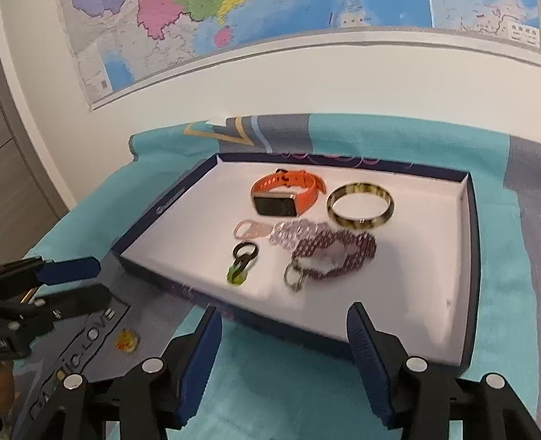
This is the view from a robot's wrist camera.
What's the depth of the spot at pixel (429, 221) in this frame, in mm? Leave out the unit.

215

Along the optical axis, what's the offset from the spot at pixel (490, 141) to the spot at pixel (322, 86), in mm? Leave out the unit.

92

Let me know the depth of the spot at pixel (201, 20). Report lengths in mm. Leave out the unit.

337

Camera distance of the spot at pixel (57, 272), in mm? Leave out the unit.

183

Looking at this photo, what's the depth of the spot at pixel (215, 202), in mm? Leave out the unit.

315

